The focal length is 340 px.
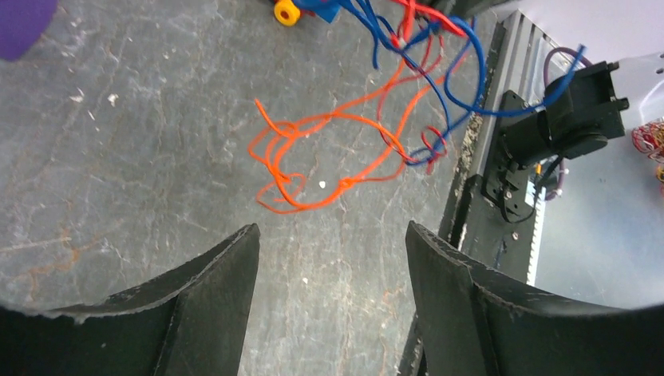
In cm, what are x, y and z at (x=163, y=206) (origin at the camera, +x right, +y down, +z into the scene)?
(-14.2, 1.6, 29.1)

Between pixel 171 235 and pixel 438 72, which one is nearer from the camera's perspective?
pixel 171 235

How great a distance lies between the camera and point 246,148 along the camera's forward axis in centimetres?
33.6

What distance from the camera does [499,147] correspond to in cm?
47.9

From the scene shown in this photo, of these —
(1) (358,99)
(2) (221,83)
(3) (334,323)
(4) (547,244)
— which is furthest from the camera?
(4) (547,244)

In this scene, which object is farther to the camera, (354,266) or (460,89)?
(460,89)

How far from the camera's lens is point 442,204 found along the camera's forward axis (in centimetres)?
41.9

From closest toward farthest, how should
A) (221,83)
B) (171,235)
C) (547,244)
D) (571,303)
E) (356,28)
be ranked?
(571,303) → (171,235) → (221,83) → (356,28) → (547,244)

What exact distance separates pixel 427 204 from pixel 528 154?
0.555ft

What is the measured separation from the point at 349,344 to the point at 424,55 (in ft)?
1.280

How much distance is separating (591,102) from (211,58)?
407 millimetres

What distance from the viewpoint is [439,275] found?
0.103 m

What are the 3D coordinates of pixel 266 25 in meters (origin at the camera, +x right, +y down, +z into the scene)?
(-0.074, -0.183, 0.387)

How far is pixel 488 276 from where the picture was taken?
0.293ft

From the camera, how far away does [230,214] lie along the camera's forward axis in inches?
12.28

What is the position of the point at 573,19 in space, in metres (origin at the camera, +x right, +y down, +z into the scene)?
(0.434, -0.303, 0.605)

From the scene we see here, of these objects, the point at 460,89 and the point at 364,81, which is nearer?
the point at 364,81

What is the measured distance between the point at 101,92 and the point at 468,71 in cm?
47.4

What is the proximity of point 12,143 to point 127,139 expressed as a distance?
7.5 centimetres

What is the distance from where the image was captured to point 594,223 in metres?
0.536

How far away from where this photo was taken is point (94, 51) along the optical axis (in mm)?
303

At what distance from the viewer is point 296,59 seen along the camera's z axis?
39.1 cm

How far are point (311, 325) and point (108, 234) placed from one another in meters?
0.185
